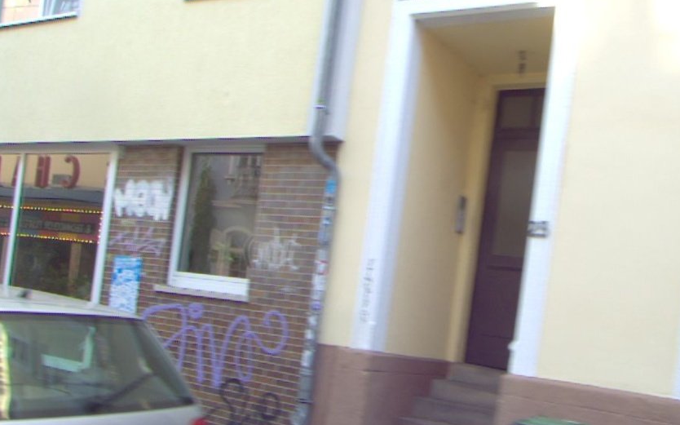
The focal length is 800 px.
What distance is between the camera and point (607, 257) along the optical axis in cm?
541

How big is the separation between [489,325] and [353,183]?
6.05ft

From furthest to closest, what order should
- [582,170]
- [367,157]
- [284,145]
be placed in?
1. [284,145]
2. [367,157]
3. [582,170]

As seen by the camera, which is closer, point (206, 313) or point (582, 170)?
point (582, 170)

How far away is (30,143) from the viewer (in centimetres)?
957

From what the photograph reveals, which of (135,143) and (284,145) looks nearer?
(284,145)

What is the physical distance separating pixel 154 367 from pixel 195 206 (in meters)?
4.78

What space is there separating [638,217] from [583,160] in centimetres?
57

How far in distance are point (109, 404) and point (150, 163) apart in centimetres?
526

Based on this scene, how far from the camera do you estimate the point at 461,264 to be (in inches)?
298

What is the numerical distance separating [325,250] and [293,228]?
0.50 meters

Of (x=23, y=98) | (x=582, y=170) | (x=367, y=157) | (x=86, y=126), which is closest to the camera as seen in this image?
(x=582, y=170)

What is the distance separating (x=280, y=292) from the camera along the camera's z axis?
7.15 meters

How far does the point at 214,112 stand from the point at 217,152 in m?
0.41

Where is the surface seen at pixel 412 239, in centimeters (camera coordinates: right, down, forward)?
(63, 22, 689)

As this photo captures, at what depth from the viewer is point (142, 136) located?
8423mm

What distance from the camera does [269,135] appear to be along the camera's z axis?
7.35 metres

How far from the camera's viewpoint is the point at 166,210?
8.30 metres

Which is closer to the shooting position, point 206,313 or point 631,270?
point 631,270

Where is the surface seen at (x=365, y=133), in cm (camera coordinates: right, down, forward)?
(23, -62, 693)

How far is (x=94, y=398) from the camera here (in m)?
3.47

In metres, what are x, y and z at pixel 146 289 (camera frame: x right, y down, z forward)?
(-1.90, 0.75, 8.27)

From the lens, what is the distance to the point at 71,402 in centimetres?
344
